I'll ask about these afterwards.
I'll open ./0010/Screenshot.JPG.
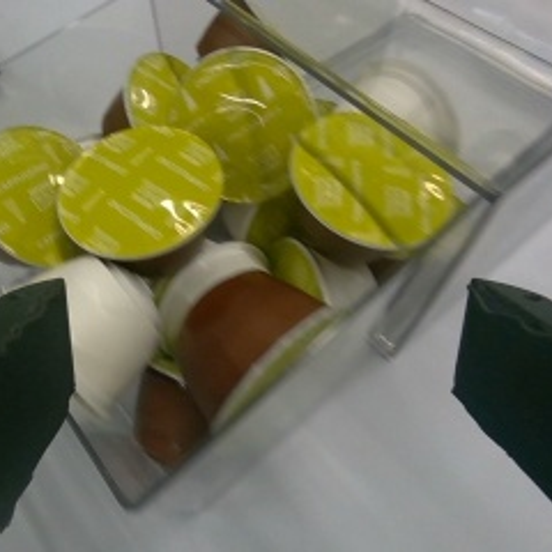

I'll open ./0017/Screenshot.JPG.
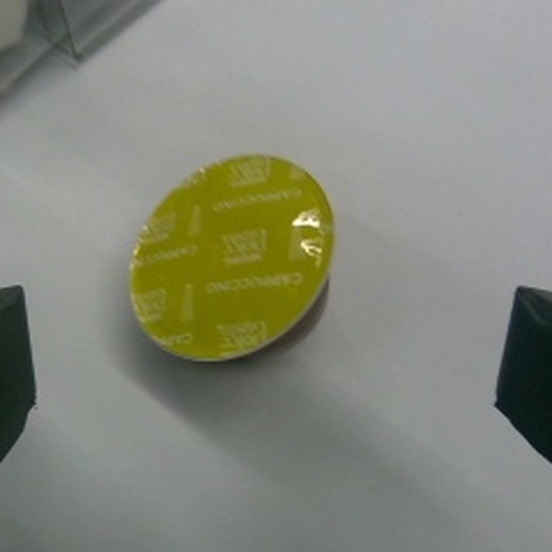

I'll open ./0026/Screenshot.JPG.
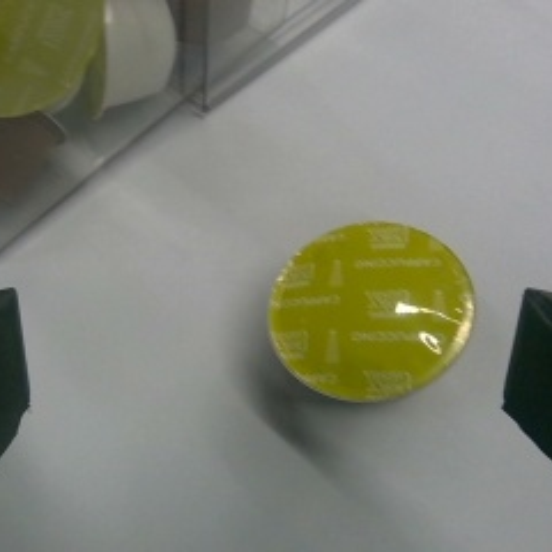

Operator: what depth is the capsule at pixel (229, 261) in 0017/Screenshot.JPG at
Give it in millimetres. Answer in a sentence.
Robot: The camera is 116 mm from the capsule at pixel (229, 261) in 0017/Screenshot.JPG.
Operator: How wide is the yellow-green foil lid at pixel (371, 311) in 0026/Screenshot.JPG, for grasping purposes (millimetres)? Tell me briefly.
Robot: Something like 52 mm.
